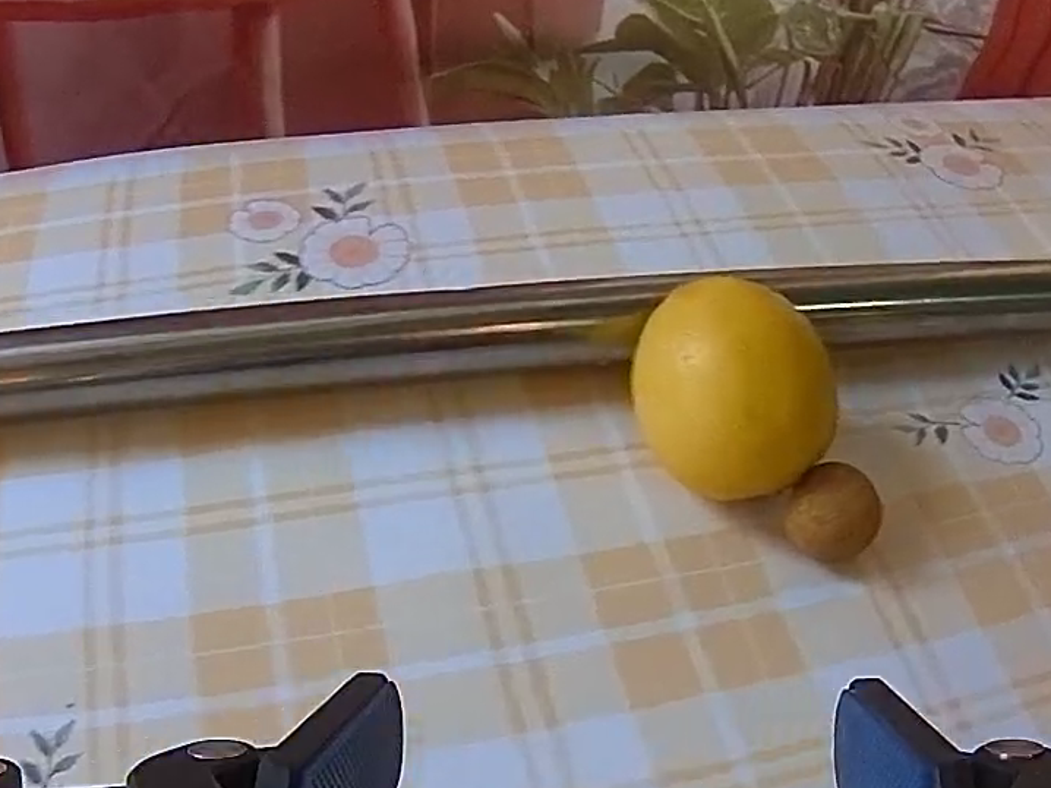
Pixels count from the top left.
1. With the gripper opened to 0.11m, will the lemon at pixel x=728, y=383 fit between the fingers? Yes or no?
Yes
2. open gripper how much for the small brown fruit? Use a full sentence.
The estimated width of the small brown fruit is 0.03m.
3. How far from the small brown fruit at pixel x=835, y=508 is the lemon at pixel x=728, y=383? Use a full sentence.
The real-world distance between the lemon at pixel x=728, y=383 and the small brown fruit at pixel x=835, y=508 is approximately 0.05m.
